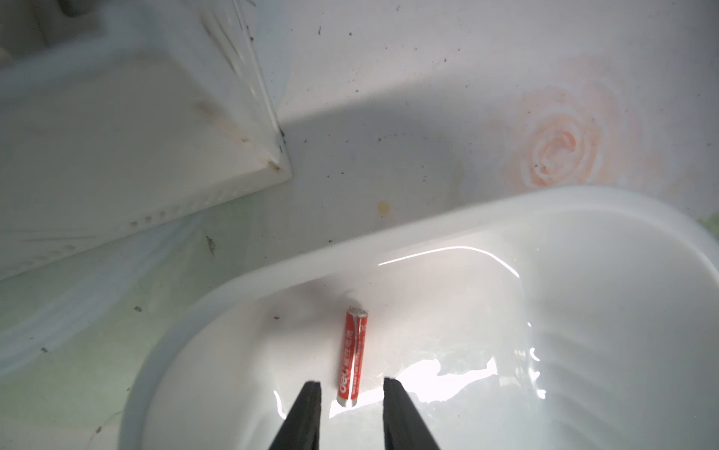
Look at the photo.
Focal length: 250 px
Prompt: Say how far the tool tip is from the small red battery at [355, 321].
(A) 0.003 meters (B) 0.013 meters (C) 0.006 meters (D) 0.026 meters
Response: (D) 0.026 meters

